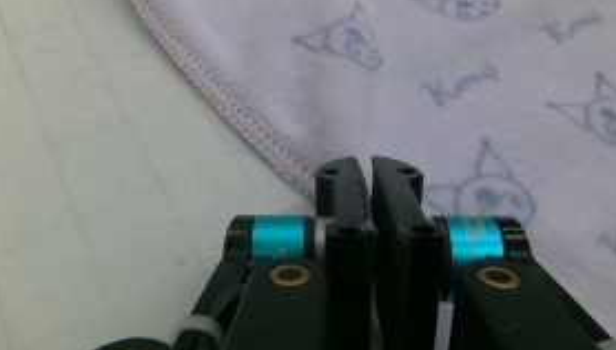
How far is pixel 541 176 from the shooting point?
0.385 ft

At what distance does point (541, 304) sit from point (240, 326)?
0.040 meters

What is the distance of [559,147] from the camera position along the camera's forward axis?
0.127 m

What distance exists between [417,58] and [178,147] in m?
0.077

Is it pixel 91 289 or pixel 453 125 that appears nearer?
pixel 91 289

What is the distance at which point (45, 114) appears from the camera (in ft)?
0.424

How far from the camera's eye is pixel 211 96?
0.131 m

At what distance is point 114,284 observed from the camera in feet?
0.343

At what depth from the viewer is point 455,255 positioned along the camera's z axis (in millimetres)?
78

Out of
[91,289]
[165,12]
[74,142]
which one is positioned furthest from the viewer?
[165,12]

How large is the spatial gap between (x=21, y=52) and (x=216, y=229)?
84mm

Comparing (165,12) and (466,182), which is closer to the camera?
(466,182)

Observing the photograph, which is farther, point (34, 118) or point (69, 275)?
point (34, 118)

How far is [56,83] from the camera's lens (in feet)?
0.445

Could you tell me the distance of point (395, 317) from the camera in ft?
0.258

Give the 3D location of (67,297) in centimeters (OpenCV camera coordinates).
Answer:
(-5.1, 2.6, 10.2)

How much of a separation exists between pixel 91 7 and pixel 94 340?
108mm

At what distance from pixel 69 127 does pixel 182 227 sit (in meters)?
0.044

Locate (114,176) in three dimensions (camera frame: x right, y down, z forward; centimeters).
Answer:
(-4.8, 0.0, 12.0)

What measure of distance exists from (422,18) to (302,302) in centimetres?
12.6

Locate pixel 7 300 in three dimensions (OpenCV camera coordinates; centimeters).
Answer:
(-6.3, 2.6, 10.1)

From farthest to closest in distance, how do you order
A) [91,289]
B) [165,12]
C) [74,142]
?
[165,12], [74,142], [91,289]

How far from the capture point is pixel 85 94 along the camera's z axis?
134mm
